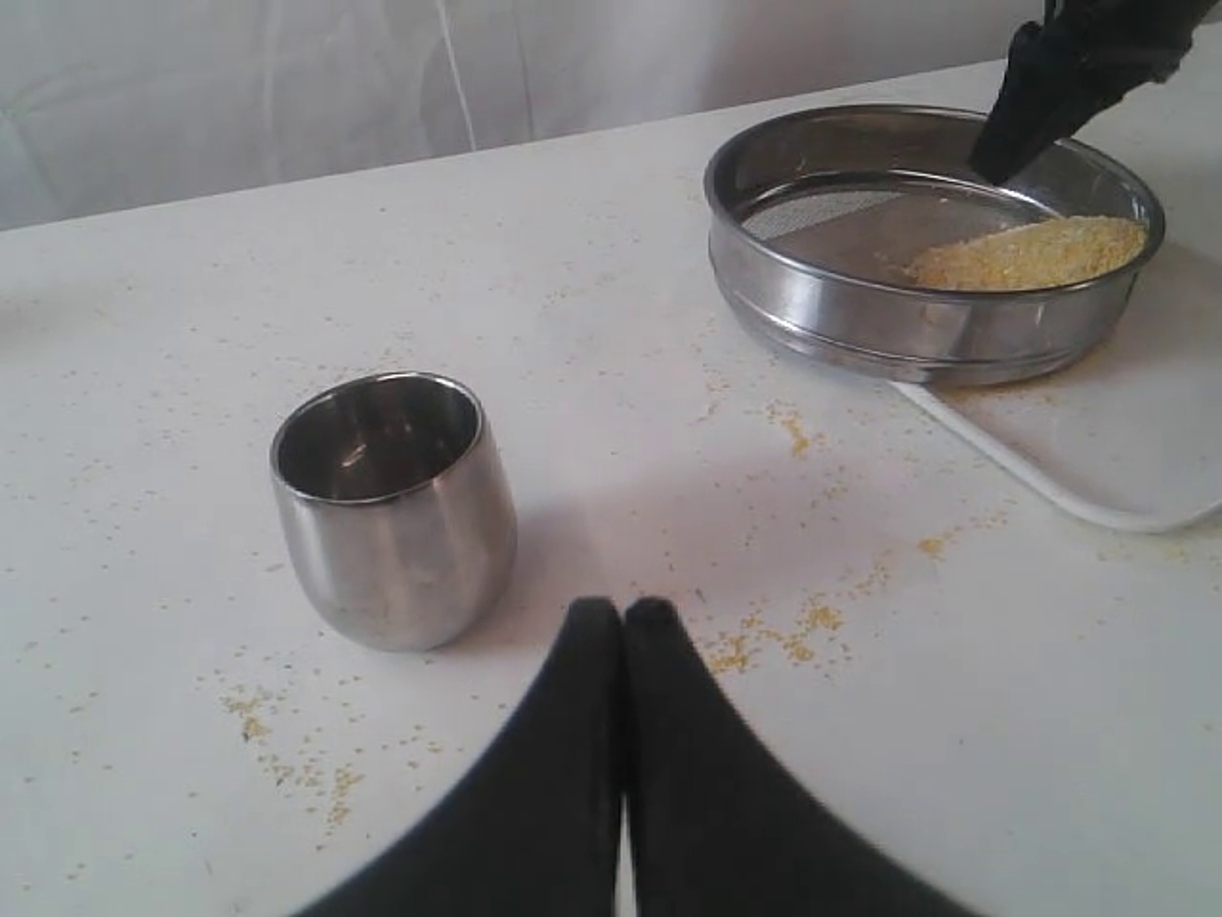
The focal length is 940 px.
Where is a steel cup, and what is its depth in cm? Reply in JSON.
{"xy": [392, 507], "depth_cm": 26.3}
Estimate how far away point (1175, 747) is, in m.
0.27
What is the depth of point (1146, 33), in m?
0.39
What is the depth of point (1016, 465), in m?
0.36
